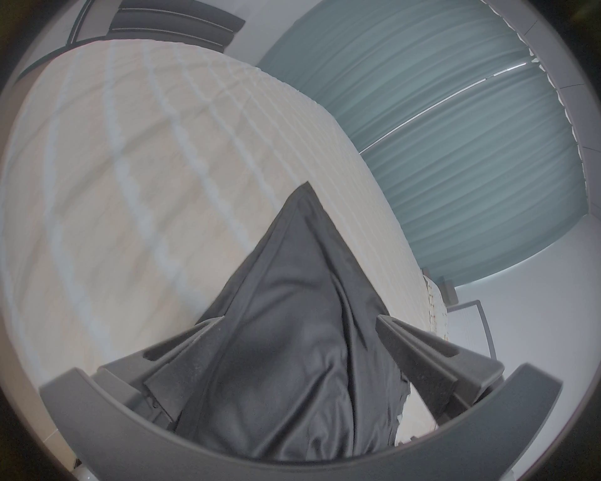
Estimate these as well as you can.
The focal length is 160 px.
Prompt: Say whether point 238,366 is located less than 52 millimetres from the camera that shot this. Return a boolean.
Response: false

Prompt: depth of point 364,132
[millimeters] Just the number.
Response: 1226

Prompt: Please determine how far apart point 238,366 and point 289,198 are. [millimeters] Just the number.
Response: 217

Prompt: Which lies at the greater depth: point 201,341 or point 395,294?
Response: point 395,294

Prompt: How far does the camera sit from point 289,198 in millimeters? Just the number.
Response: 242

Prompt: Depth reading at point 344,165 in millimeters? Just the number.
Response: 566

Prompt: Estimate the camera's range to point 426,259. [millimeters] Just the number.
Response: 1401

